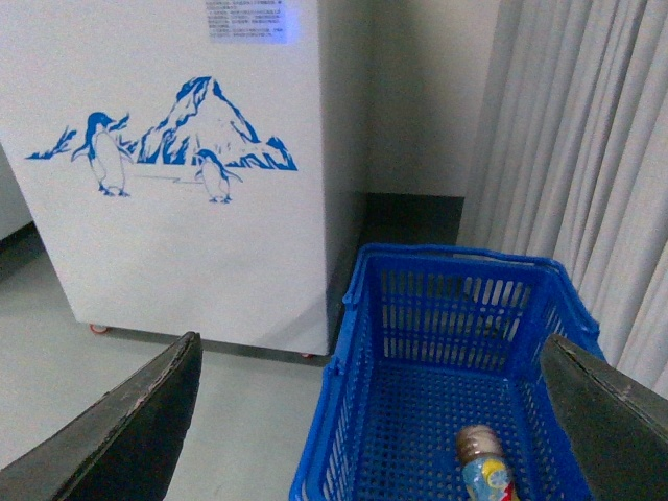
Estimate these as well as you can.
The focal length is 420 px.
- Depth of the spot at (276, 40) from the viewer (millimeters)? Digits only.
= 489
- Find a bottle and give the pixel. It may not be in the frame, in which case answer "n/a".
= (483, 464)
